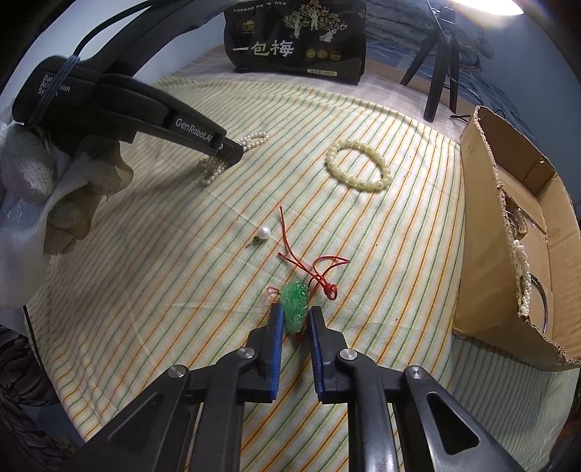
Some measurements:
Depth reading at the surface at (305, 410) (centimeters)? Just the number. -> 10
Range to the surface at (445, 381) (centimeters)? Just the number. -> 10
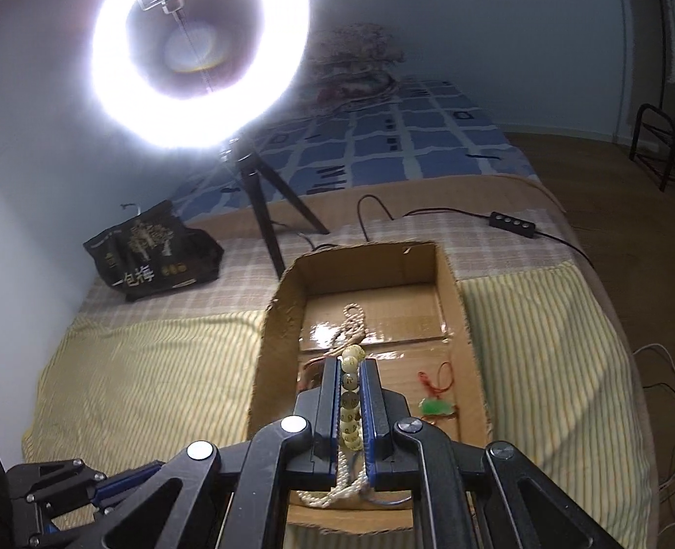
Depth reading at the surface at (542, 307) (centimeters)? Just the number. -> 27
Range to the surface at (173, 284) (centimeters)? Just the number. -> 44
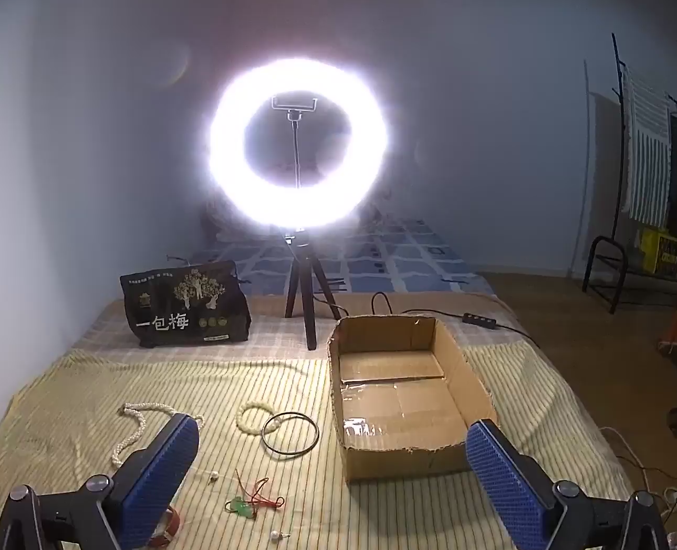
Depth reading at the surface at (586, 329) (centimeters)? Just the number. -> 122
Range to the surface at (504, 274) (centimeters)? Just the number. -> 186
